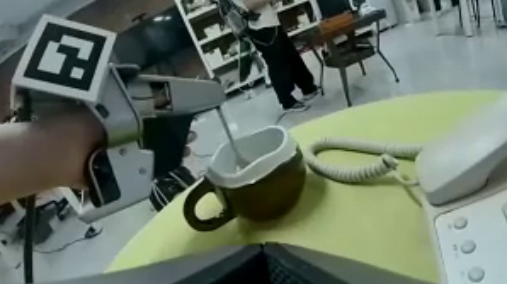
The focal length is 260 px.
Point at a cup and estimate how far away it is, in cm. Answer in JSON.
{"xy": [262, 191], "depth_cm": 22.4}
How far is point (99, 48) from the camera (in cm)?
16.5
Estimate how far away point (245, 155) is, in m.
0.274
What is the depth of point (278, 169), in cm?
22.4
